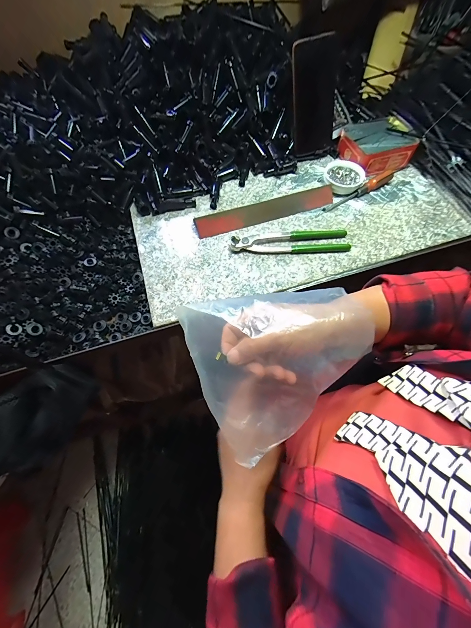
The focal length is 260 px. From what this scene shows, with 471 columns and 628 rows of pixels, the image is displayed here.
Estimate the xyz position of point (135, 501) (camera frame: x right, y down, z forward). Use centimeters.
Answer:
(-34.4, 64.2, 89.1)

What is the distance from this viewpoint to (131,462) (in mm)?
922

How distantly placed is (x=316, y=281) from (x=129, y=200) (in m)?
0.381

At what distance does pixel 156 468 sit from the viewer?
2.908 feet

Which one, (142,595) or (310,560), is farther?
(142,595)

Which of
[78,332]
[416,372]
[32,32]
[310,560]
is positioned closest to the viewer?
[310,560]

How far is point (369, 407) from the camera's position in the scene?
28.7 centimetres

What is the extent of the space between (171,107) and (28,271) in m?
0.398

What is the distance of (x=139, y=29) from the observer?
0.495 meters

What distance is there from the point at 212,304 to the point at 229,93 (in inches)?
20.00

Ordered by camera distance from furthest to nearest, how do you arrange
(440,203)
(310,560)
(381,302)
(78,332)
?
(440,203), (78,332), (381,302), (310,560)

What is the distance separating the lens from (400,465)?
19.3 cm

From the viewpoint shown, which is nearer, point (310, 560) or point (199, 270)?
point (310, 560)

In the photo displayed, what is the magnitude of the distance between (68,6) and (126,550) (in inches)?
56.86

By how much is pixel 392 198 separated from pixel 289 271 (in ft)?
0.895

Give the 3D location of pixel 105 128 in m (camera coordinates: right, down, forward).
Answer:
(-0.240, -0.343, 0.482)

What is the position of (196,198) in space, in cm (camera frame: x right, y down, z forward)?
(-7.6, -22.4, 50.5)

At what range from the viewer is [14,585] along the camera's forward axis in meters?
0.829

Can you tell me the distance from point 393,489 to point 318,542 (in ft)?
0.226

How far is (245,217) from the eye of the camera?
477 mm

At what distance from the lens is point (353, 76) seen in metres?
0.608

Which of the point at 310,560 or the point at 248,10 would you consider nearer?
the point at 310,560

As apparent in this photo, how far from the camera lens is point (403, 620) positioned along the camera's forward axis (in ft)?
0.443
